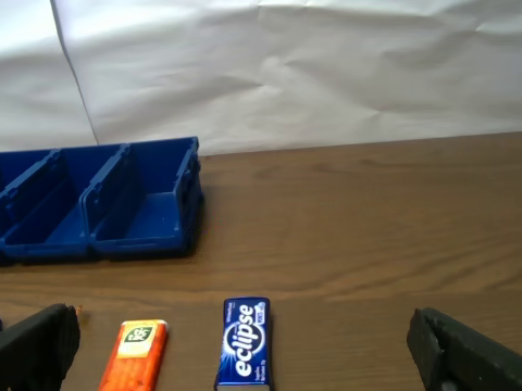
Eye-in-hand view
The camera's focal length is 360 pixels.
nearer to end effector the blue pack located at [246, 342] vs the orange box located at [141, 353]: the blue pack
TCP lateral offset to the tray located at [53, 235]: left 249 millimeters
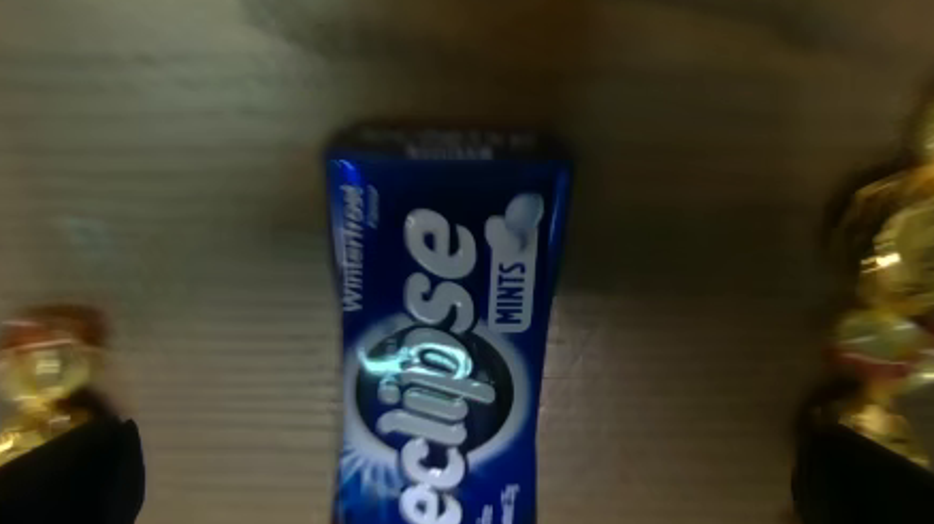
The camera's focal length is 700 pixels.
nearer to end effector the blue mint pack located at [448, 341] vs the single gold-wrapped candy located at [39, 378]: the blue mint pack
